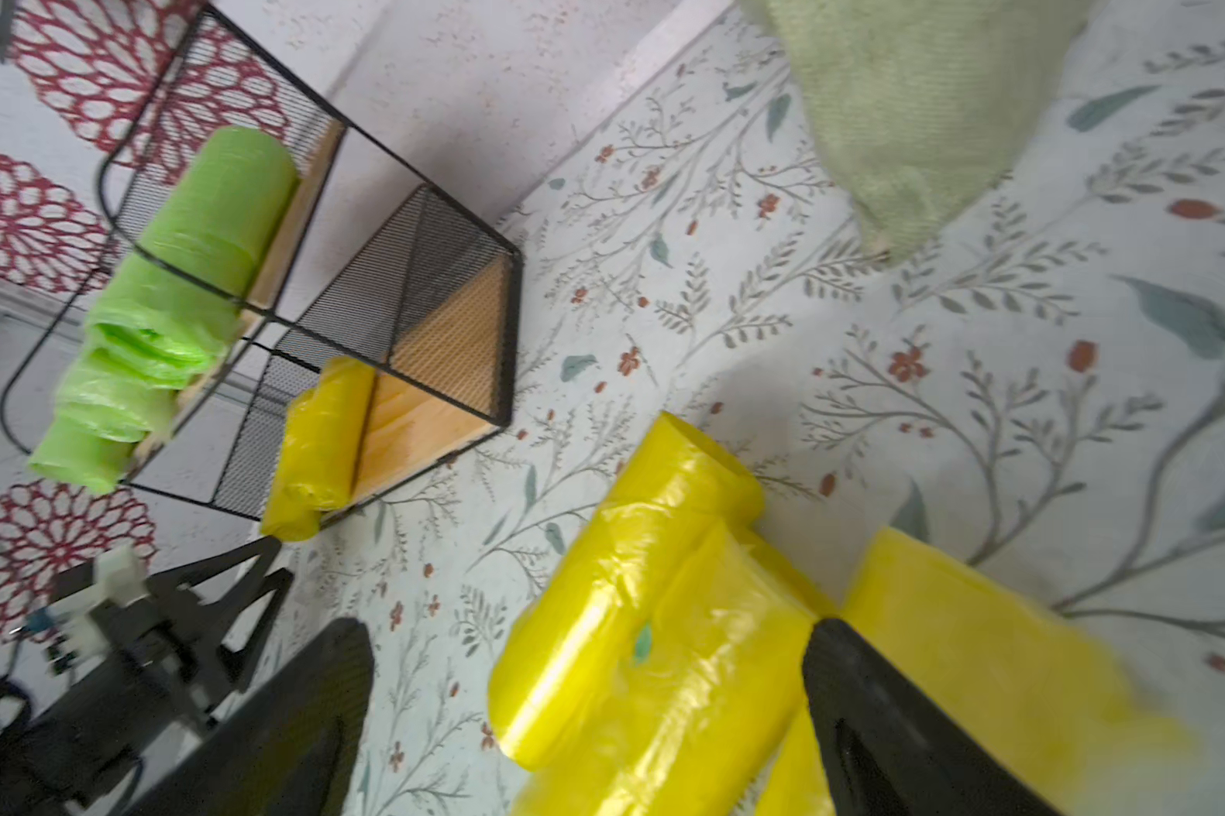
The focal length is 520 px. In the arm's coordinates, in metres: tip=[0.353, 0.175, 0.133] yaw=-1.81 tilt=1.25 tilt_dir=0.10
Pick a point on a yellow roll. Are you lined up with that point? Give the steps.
Yellow roll: pixel (662, 762)
Where the gripper would land if it went straight down: (863, 707)
Gap right in the picture: about -0.042 m
Gap up in the picture: about -0.014 m
Picture right, in the arm's axes = (cos(yaw), sin(yaw)) = (cos(-1.81), sin(-1.81)) = (-0.237, -0.972)
Picture up, in the arm's axes = (-sin(yaw), cos(yaw)) = (0.972, -0.237)
Move = gap right * picture right + gap up * picture up = -0.042 * (-0.237, -0.972) + (-0.014) * (0.972, -0.237) = (-0.004, 0.044) m
Target = tip + move = (0.353, 0.175) + (-0.004, 0.044) = (0.349, 0.219) m
Distance to move = sqrt((-0.004)^2 + 0.044^2) = 0.044 m
Lined up (within 0.02 m)? 0.044 >= 0.02, so no
